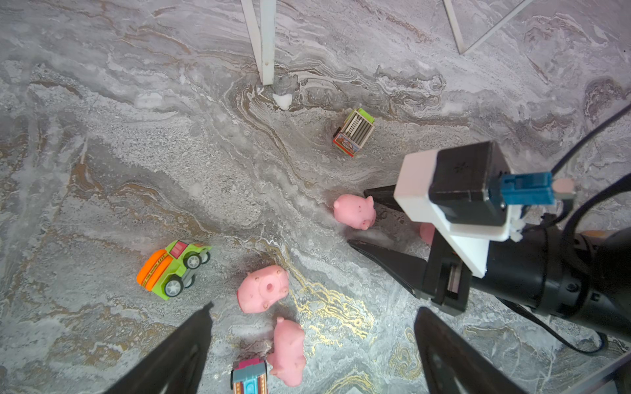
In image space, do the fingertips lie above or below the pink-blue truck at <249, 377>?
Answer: In the picture, the fingertips are above the pink-blue truck at <249, 377>.
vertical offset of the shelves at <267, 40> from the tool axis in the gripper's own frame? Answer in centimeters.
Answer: The up/down move of the end effector in its own frame that lines it up with the shelves at <267, 40> is 11.1 centimeters up.
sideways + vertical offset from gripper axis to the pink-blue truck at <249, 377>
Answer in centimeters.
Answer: Move the gripper 5.0 centimeters to the left and 11.1 centimeters down.
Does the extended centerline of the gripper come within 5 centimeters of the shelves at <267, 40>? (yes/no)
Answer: no
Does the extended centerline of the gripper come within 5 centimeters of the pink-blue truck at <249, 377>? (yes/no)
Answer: no
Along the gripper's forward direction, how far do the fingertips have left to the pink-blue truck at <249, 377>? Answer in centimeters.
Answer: 3.2 centimeters more.
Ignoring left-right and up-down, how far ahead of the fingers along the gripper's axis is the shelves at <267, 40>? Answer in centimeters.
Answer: Approximately 15.5 centimeters.
